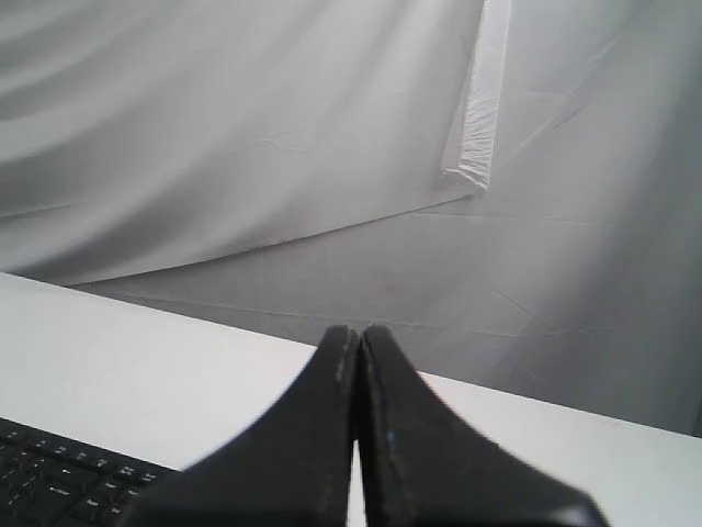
claw tip to the keyboard at (56, 484) distance: 37 cm
